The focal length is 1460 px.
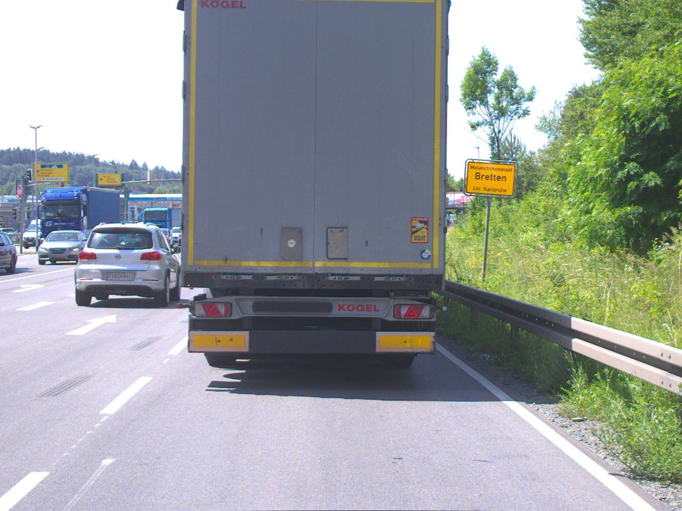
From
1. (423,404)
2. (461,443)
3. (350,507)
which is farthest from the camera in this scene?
(423,404)

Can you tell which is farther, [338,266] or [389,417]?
[338,266]

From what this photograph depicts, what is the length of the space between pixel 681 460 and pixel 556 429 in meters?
2.47

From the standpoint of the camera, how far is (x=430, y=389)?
564 inches

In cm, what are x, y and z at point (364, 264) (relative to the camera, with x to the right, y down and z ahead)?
(22, 8, 1379)

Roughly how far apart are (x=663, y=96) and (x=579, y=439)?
17384 millimetres

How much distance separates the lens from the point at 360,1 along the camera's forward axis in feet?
45.3

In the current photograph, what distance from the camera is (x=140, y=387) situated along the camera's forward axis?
14214 millimetres

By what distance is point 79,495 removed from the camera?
8.69 meters

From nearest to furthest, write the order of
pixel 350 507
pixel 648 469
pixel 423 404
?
pixel 350 507 < pixel 648 469 < pixel 423 404

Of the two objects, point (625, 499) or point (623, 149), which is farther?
point (623, 149)

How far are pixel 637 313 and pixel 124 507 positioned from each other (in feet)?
52.2

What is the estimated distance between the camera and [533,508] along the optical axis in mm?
8277

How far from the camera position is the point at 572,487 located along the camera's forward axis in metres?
8.93

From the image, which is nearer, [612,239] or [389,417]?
[389,417]

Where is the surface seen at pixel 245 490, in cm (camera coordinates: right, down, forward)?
(-57, 139, 870)

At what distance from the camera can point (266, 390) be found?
14.2 m

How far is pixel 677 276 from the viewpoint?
2385cm

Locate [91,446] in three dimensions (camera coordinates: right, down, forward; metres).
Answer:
(-1.79, 1.36, 10.47)

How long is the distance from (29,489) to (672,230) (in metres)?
21.6

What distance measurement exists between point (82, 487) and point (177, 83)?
5757 millimetres

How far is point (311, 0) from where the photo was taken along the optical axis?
13812mm

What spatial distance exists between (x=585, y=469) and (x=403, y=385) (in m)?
4.70
